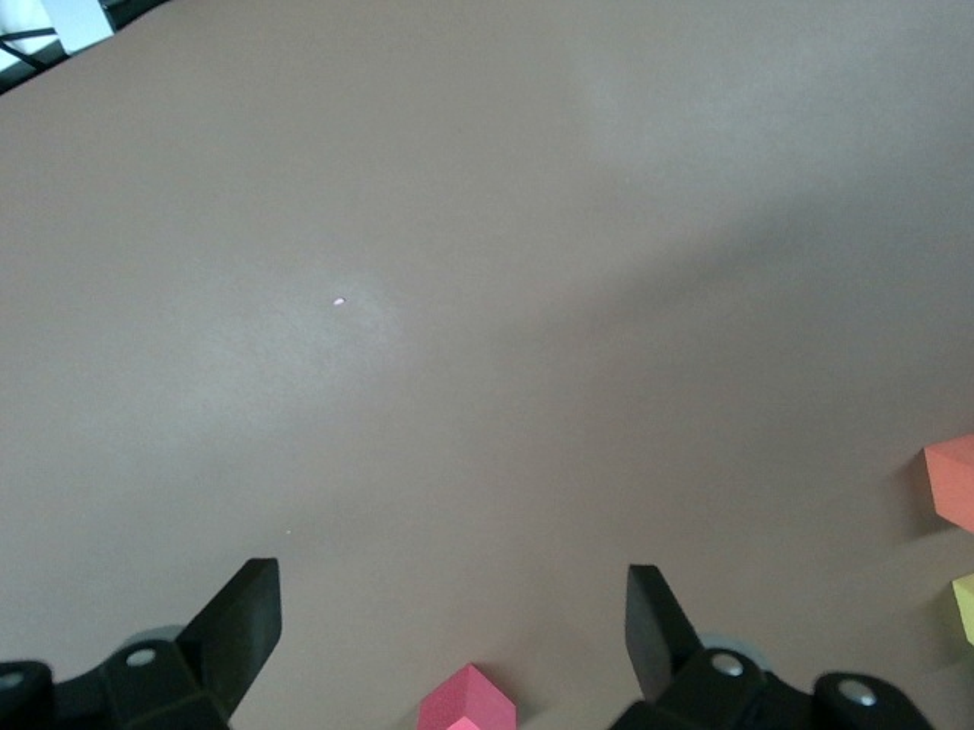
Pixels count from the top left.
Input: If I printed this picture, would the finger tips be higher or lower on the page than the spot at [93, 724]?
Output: higher
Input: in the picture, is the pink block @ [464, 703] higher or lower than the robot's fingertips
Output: lower
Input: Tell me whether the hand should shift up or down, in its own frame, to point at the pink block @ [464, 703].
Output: down
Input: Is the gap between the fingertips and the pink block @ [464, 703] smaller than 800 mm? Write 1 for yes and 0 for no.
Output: 1
